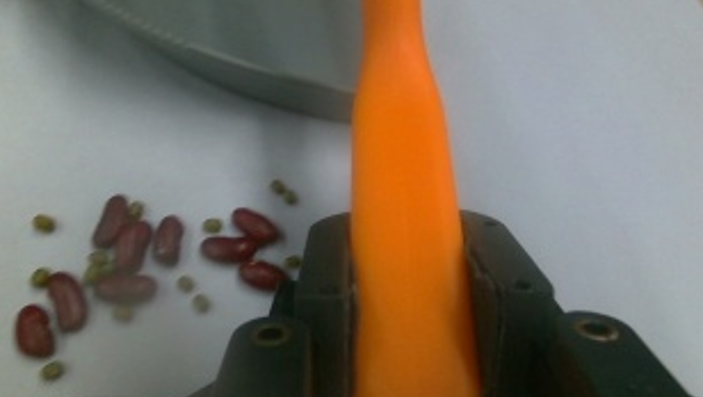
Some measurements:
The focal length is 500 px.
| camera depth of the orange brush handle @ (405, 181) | 3.6 inches |
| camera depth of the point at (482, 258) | 3.3 inches |
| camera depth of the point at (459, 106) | 8.4 inches |
